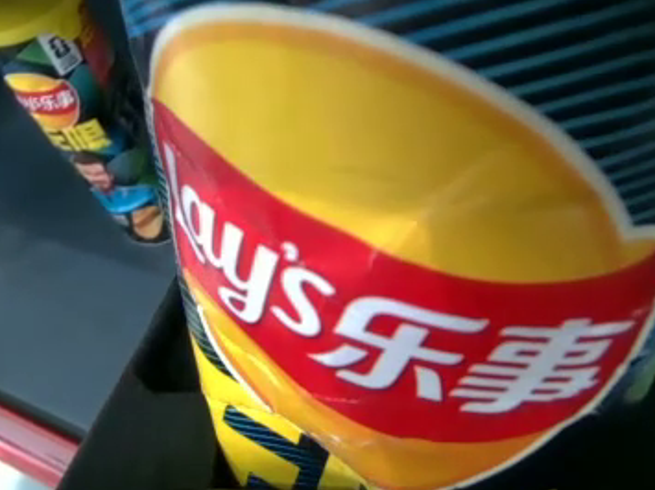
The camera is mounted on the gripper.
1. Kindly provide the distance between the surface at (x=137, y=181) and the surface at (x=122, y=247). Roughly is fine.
The real-world distance between the surface at (x=137, y=181) and the surface at (x=122, y=247) is approximately 10 cm.
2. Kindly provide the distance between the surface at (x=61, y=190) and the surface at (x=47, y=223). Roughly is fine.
The real-world distance between the surface at (x=61, y=190) and the surface at (x=47, y=223) is approximately 3 cm.
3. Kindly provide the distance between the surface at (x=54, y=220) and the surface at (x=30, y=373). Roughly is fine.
The real-world distance between the surface at (x=54, y=220) and the surface at (x=30, y=373) is approximately 13 cm.
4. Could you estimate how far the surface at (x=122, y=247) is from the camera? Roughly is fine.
Along the camera's viewing axis, the surface at (x=122, y=247) is 47 cm out.
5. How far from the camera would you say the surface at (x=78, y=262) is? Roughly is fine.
From the viewpoint of this photo, the surface at (x=78, y=262) is 47 cm away.
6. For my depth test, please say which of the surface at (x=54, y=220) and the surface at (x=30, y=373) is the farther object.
Seen from the camera, of the surface at (x=54, y=220) and the surface at (x=30, y=373) the further one is the surface at (x=54, y=220).
